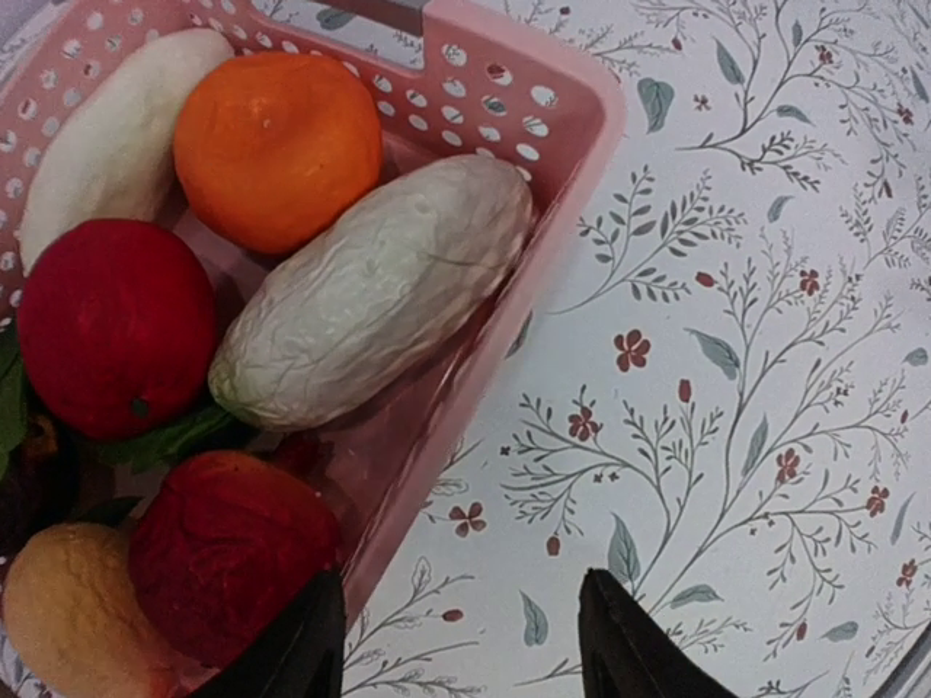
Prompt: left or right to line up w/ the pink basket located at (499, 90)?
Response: Right

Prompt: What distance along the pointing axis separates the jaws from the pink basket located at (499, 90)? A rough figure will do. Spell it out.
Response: Nine centimetres

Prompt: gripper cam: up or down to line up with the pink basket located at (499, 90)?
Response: Up

